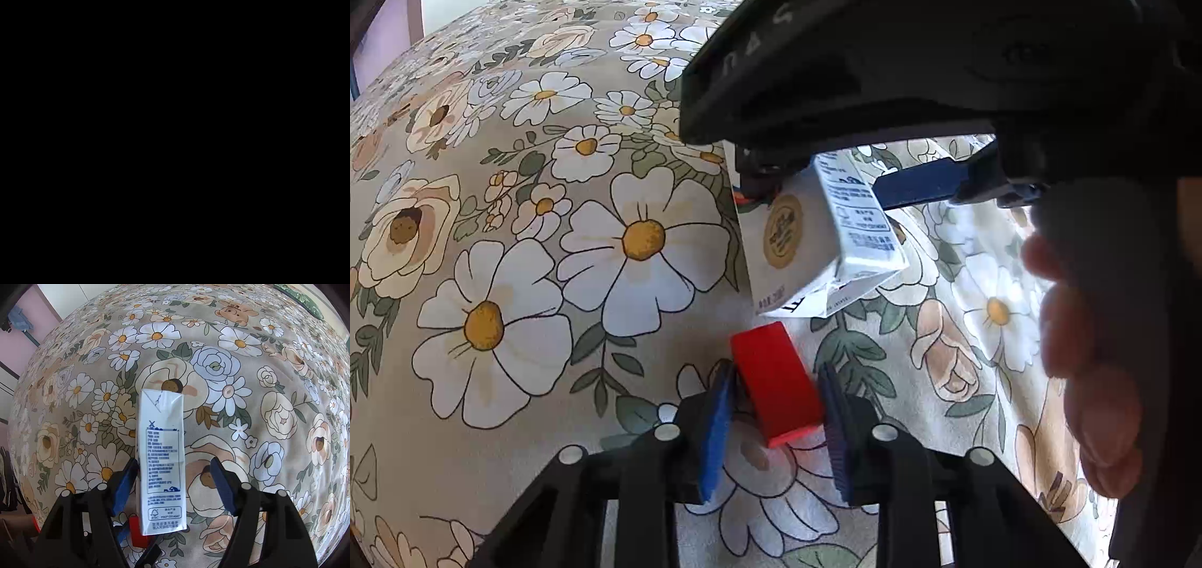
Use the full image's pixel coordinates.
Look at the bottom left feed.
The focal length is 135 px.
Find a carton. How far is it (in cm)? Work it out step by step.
Position in the image: (162, 458)
Edges: (138, 462), (184, 461)
Size in pixels = √((184 − 138)² + (462 − 461)²) = 46 px
Real size ≈ 3.6 cm
Depth = focal length × real size ÷ size in pixels = 135 × 3.6 ÷ 46 = 10.6 cm
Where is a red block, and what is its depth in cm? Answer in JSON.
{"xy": [137, 530], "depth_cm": 10.7}
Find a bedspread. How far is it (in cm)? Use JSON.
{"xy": [262, 349], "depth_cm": 16.0}
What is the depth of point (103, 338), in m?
0.203
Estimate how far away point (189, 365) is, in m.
0.164
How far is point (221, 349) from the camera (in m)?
0.166
